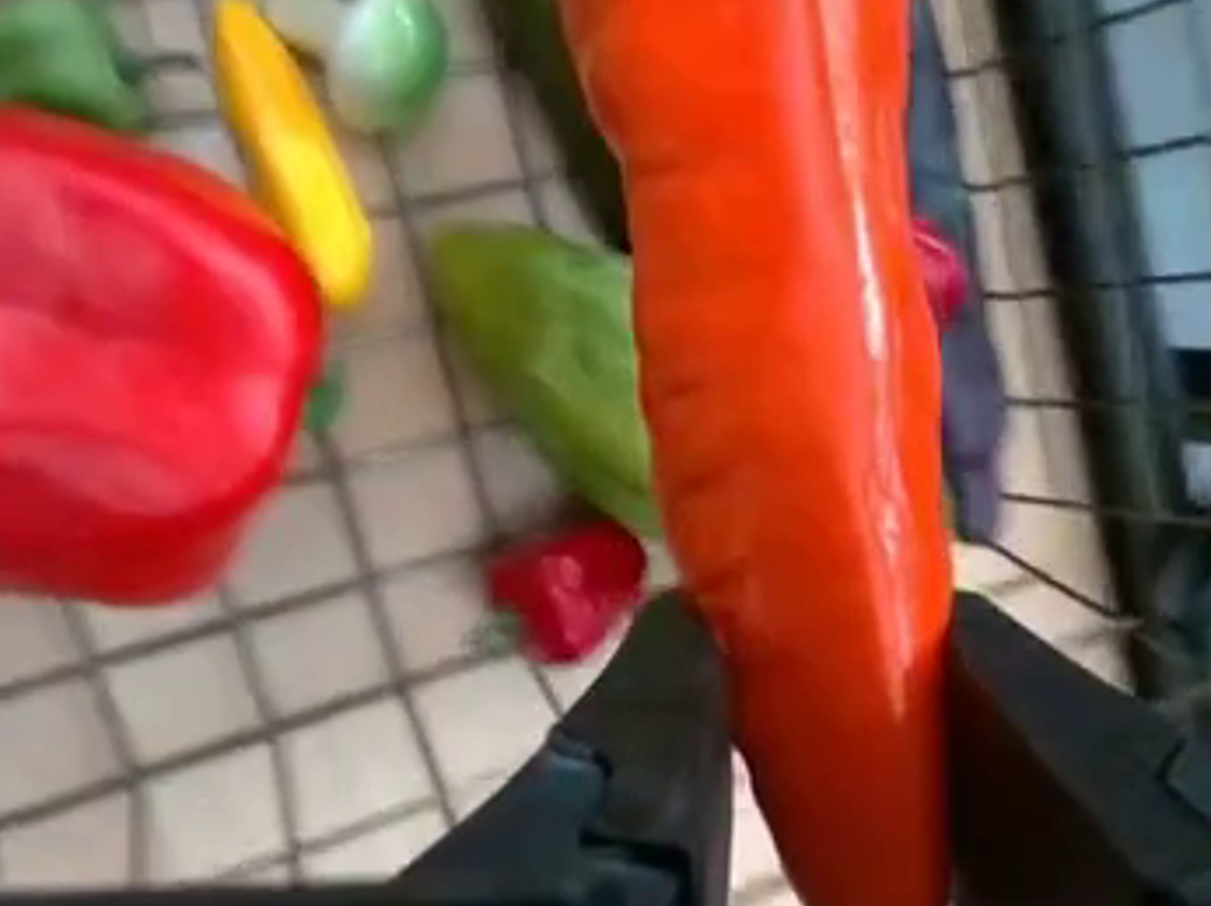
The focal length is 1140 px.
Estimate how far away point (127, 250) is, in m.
0.166
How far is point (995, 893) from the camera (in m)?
0.083
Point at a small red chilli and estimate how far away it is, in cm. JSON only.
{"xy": [561, 585], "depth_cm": 23.7}
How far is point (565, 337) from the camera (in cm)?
21.8
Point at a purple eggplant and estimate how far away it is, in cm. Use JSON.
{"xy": [950, 152], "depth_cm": 24.8}
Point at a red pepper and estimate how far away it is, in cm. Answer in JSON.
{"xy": [12, 348], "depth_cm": 15.8}
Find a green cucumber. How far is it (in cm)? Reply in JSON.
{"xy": [551, 355], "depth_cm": 21.8}
